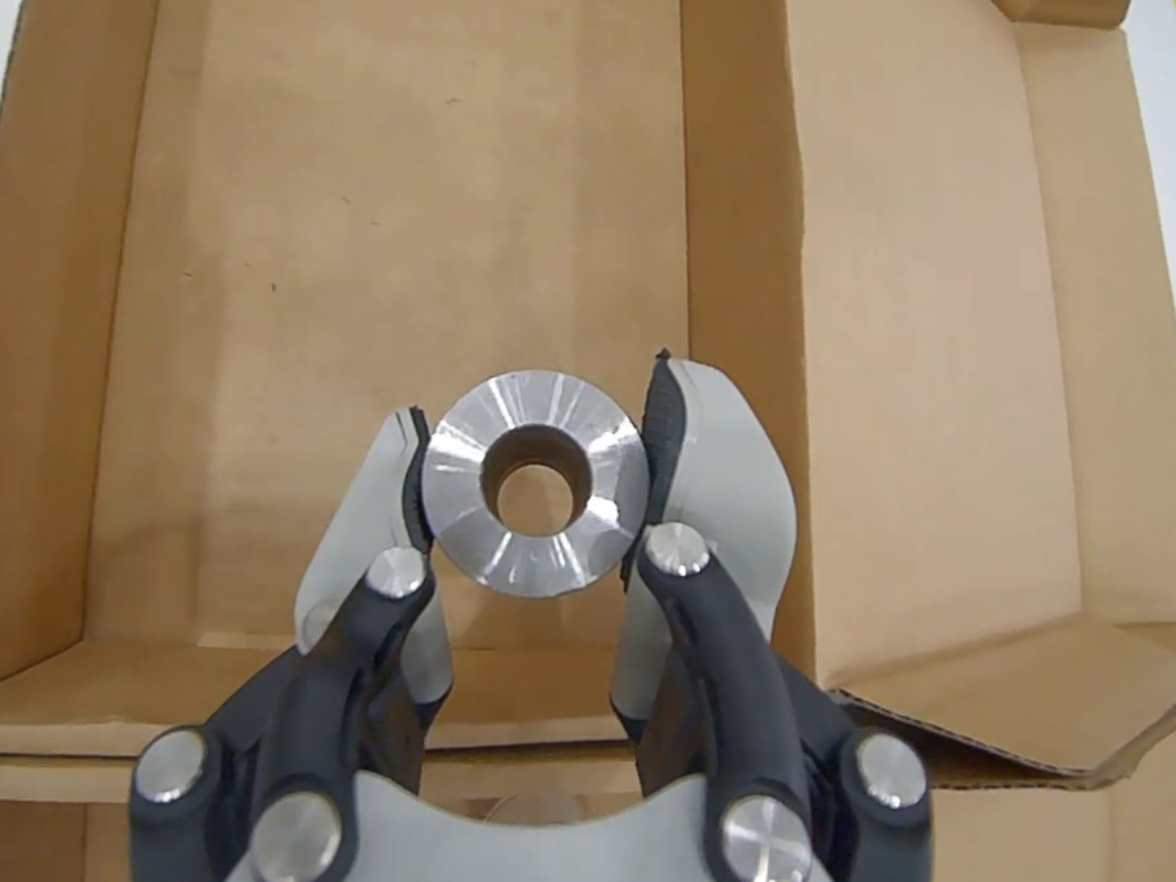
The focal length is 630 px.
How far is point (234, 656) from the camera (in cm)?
19.3
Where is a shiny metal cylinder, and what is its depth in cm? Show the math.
Pixel: (519, 410)
Edges: (535, 370), (535, 597)
Span in pixels = 597 - 370 = 227 px
Actual span ≈ 4.0 cm
Distance = focal length * actual span / span in pixels = 630 * 4.0 / 227 = 11.1 cm
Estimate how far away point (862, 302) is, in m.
0.192
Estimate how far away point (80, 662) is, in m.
0.171
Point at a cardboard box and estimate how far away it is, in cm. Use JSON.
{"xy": [408, 75], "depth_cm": 23.6}
